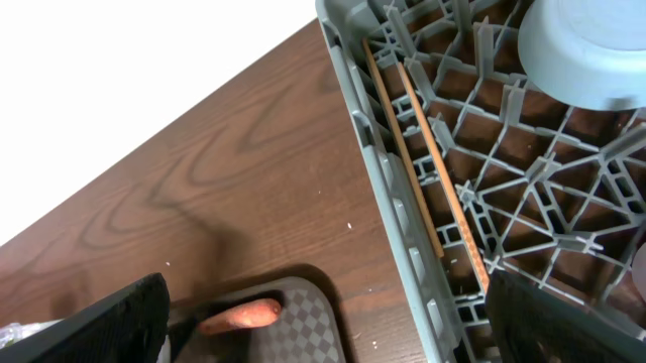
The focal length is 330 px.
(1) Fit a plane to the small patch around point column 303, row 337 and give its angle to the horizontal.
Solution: 1°
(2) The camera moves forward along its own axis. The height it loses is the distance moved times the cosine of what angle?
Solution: 28°
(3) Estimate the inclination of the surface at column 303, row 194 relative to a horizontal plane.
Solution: 0°
